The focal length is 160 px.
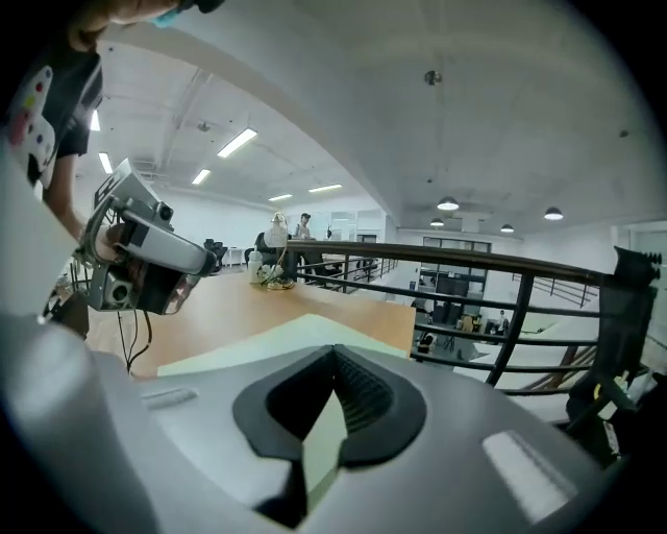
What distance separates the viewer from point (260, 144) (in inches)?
126.46

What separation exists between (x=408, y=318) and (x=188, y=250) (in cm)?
61.4

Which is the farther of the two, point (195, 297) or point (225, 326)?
point (195, 297)

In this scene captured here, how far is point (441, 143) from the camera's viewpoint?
2.426 meters

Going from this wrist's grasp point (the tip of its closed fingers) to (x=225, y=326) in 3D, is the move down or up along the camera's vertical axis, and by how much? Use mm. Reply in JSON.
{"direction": "down", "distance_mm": 123}

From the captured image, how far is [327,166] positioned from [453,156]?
3572mm

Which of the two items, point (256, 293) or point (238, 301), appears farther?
point (256, 293)

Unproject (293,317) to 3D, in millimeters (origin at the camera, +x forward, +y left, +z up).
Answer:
(508, 130, -169)

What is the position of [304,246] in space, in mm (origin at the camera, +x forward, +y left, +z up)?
(1044, 183, 137)

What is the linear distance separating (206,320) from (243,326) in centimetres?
13.5

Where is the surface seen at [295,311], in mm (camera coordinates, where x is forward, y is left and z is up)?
(564, 135, -163)

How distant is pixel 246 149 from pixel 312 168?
6.997ft

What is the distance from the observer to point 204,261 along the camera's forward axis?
107mm

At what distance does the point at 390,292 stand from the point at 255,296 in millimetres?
671

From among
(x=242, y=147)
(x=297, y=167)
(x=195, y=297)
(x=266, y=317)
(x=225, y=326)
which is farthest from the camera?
(x=297, y=167)

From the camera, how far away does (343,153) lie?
5.748 feet

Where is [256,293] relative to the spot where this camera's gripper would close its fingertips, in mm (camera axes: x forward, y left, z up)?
(616, 359, -76)

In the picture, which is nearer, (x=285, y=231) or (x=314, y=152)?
(x=285, y=231)

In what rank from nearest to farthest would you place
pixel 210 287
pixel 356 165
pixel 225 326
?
pixel 225 326 < pixel 210 287 < pixel 356 165

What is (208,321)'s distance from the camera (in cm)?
40.7

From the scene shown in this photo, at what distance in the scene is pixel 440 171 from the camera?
3341 millimetres

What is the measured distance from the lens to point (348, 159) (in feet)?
6.142

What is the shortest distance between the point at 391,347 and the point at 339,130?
2108 mm

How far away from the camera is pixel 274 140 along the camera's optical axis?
312.9 centimetres

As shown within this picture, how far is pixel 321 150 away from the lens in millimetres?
3746

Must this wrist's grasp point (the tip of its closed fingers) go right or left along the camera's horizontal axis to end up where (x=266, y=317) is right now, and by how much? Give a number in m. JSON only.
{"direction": "left", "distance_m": 0.211}

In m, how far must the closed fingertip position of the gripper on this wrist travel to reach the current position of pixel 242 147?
4.967
